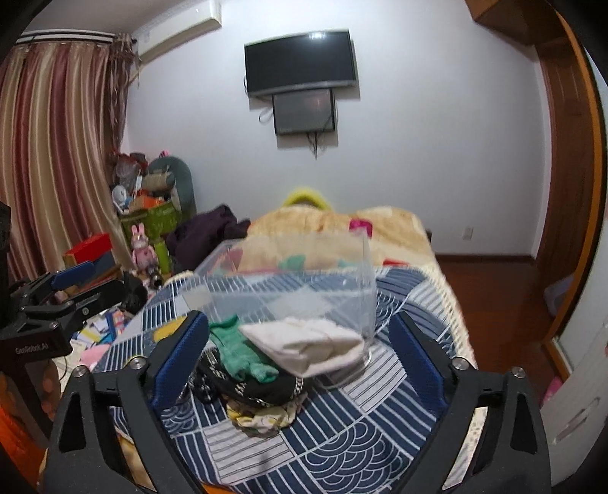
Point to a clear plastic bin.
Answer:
(288, 281)

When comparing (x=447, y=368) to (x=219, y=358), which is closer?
(x=447, y=368)

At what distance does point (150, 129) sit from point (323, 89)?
1483 millimetres

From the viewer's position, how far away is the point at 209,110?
4.690 feet

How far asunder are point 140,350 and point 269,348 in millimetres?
252

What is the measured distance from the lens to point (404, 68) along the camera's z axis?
106.0cm

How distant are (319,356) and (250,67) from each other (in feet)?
5.558

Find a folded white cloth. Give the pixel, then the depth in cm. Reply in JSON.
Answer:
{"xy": [307, 344], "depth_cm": 19.2}

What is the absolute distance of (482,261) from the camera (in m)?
1.495

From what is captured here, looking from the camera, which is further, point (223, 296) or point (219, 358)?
point (223, 296)

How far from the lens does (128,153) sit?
165.4cm

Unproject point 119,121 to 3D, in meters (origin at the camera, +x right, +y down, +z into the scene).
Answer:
(-1.615, -1.195, 1.415)

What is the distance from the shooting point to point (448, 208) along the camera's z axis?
141.0 cm

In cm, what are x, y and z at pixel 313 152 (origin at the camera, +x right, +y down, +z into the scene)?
(11.0, -65.8, 145.6)

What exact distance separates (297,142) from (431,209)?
1.040m

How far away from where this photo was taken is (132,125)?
5.085 ft

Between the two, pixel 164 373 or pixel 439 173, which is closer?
pixel 164 373

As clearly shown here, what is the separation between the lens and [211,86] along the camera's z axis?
4.394 feet

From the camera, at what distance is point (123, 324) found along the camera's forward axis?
612mm
